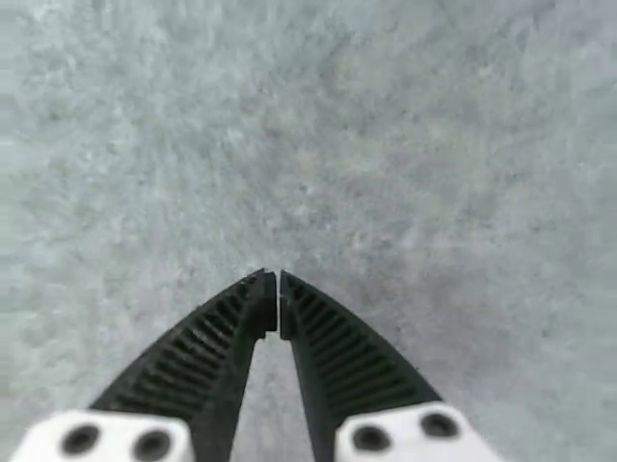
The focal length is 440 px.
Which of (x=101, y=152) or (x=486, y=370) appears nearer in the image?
(x=101, y=152)

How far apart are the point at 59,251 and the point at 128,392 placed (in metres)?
0.064

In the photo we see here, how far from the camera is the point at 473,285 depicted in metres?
0.139

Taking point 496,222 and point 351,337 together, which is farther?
point 496,222

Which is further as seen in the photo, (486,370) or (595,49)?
(486,370)

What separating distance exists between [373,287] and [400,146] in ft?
0.144

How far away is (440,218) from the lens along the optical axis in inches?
5.23

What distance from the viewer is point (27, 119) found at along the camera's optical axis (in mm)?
119

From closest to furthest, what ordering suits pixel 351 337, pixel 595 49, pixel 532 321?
pixel 351 337 → pixel 595 49 → pixel 532 321

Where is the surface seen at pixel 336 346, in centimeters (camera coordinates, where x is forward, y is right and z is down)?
(9.9, 0.8, 2.7)

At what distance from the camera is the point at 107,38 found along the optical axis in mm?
115

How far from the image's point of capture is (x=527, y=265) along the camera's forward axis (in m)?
0.138

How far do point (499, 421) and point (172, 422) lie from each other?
4.86 inches

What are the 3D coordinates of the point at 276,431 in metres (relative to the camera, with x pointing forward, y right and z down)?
(0.148, -0.009, 0.069)

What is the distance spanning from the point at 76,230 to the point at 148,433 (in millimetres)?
75

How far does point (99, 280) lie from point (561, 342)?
14.9 centimetres

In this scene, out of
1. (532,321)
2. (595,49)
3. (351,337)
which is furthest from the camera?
(532,321)

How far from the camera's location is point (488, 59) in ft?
0.398

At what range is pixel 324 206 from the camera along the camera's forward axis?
130 millimetres

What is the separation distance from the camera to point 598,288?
0.141 metres

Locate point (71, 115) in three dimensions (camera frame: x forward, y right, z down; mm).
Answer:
(120, -63, -30)

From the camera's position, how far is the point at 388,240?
134 mm

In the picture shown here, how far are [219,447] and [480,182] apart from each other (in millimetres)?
100
